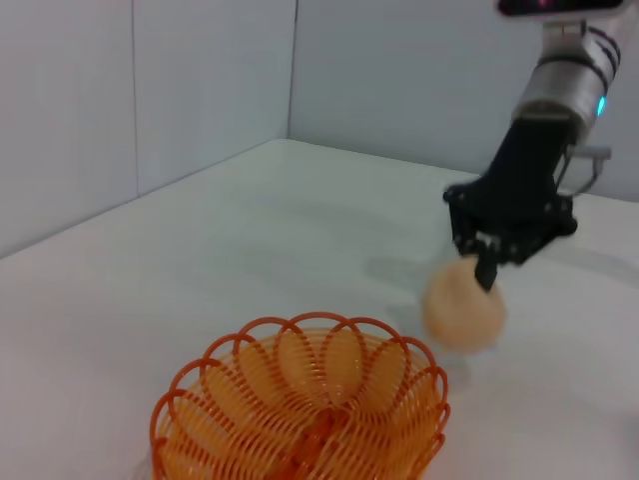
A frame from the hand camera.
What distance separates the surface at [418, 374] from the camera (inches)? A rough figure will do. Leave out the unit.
14
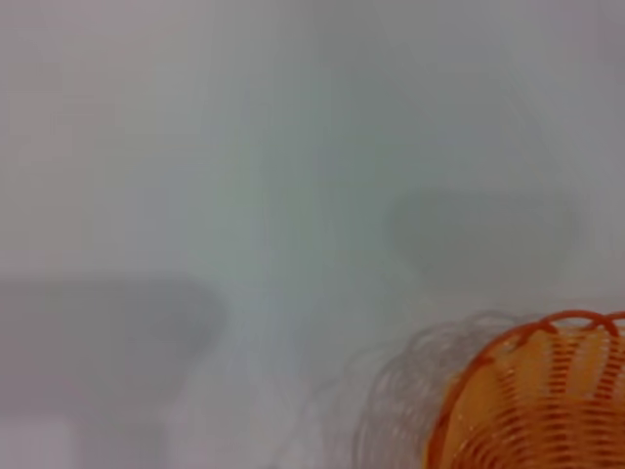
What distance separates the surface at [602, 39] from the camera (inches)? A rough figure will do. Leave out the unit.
16
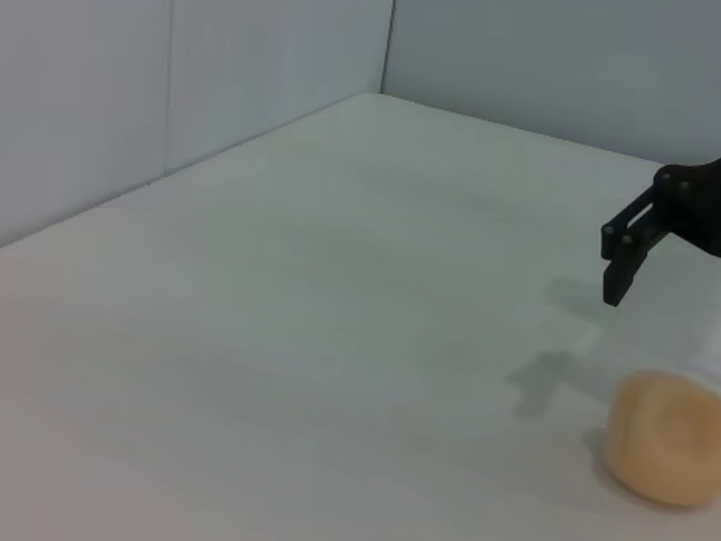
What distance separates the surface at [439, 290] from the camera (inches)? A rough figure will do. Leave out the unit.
23
